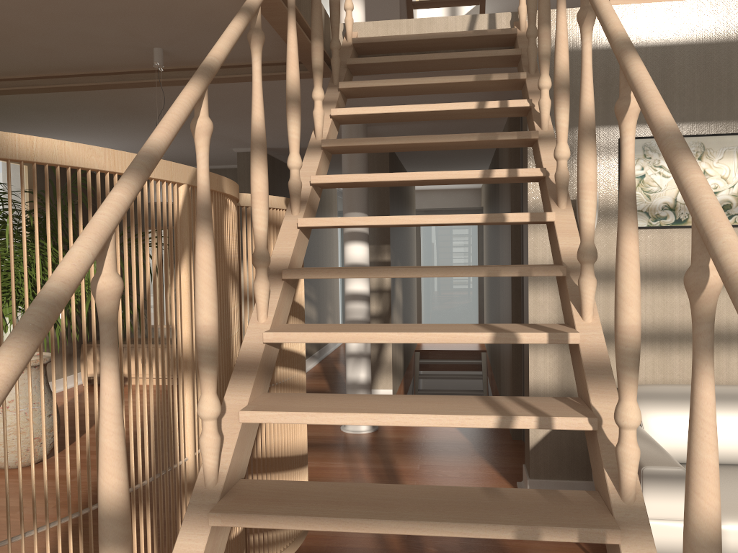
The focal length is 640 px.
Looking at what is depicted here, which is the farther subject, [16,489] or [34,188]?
[16,489]

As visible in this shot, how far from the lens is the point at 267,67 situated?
3.62 m

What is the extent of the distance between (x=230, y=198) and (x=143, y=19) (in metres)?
1.37

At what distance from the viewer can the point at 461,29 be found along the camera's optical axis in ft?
11.6

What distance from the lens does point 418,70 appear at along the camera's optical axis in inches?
131

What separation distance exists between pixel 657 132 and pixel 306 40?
2.25 metres

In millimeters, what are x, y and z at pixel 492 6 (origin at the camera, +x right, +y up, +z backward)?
(1879, 4102, -9714)

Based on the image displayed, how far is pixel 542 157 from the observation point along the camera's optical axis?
7.92ft

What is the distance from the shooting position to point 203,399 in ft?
4.80

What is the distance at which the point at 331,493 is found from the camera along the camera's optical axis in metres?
1.49

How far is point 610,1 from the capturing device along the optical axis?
3.60 meters

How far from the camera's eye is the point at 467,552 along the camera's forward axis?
2.97 m

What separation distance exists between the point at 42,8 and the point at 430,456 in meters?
3.41

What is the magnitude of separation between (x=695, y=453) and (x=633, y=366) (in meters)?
0.41

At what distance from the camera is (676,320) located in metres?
3.43

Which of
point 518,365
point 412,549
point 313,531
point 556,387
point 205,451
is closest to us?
point 205,451

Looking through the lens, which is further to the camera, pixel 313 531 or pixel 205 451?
pixel 313 531

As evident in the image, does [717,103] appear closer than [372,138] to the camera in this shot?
No

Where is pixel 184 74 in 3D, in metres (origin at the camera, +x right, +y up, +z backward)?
(-1.06, 1.17, -3.69)

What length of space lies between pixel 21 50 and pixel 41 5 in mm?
706

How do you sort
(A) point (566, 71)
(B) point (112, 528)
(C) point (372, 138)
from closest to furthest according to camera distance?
(B) point (112, 528)
(A) point (566, 71)
(C) point (372, 138)

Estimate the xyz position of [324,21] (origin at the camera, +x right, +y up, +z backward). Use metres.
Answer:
(-0.23, 1.35, -3.38)

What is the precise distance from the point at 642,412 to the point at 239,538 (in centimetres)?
196
